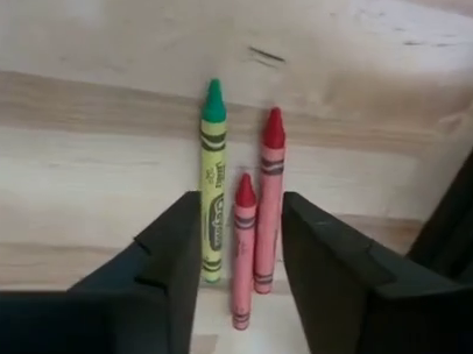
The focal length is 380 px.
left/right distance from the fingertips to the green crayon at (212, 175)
0.011 m to the left
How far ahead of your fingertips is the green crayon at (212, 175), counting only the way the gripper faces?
0.031 m
